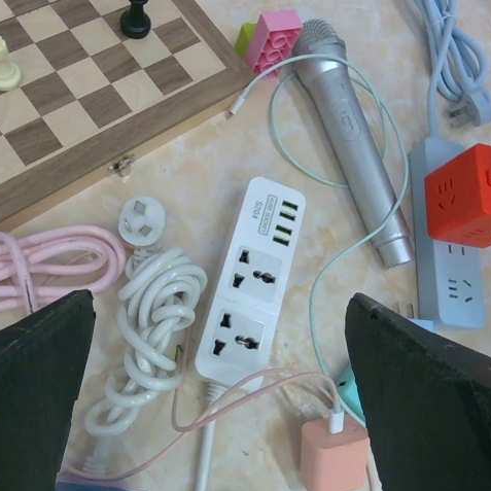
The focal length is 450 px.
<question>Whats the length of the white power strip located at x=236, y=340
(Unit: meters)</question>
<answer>0.159 m</answer>
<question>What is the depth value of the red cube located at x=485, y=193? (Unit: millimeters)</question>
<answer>321 mm</answer>
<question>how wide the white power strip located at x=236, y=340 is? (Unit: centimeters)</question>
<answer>5.1 cm</answer>
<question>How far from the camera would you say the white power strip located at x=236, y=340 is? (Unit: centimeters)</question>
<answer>30.7 cm</answer>
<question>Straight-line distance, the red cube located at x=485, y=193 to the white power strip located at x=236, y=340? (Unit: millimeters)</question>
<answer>210 mm</answer>
